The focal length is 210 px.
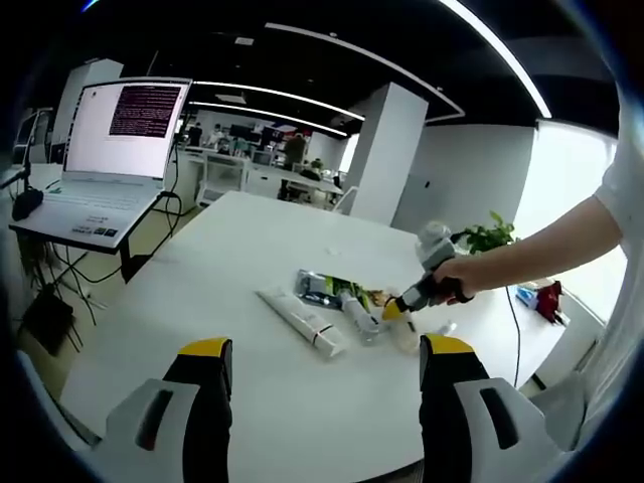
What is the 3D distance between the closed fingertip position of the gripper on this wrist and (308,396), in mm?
167

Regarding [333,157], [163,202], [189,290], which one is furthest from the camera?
[333,157]

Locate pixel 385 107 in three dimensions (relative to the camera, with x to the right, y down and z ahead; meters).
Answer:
(0.852, -1.916, 2.522)

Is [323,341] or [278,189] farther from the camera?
[278,189]

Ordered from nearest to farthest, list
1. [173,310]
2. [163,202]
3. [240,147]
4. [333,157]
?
[173,310], [163,202], [240,147], [333,157]

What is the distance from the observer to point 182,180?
1999 mm

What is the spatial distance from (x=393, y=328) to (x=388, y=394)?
15.2cm

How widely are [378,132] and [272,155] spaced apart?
89.30 inches

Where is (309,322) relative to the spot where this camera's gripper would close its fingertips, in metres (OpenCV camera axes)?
(-0.024, 0.076, 0.190)

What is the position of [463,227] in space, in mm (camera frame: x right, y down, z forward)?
(1920, -189, 2536)

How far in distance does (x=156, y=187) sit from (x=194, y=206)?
7.956ft

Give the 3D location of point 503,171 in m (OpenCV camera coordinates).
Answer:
(2.314, -0.911, 1.943)

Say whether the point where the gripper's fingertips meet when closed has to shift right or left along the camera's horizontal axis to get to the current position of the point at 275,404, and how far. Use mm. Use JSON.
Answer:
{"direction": "left", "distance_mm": 57}

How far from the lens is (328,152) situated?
5285 mm

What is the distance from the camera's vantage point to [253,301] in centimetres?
35.5

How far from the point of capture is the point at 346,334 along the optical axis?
0.343m

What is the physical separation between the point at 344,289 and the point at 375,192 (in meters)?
2.749

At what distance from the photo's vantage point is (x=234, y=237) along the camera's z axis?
0.567 m

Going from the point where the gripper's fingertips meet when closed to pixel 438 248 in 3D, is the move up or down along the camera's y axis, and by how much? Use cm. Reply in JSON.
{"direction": "up", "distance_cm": 3.9}

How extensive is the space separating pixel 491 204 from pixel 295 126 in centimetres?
469.4

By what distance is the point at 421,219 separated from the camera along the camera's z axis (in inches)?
132.23

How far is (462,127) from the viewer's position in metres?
2.641

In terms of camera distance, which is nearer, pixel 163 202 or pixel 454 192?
pixel 163 202

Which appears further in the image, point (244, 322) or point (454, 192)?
point (454, 192)

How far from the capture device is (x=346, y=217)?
4.094 ft

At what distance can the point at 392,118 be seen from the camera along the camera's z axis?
2604 millimetres

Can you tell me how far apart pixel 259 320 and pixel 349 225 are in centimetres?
82.1
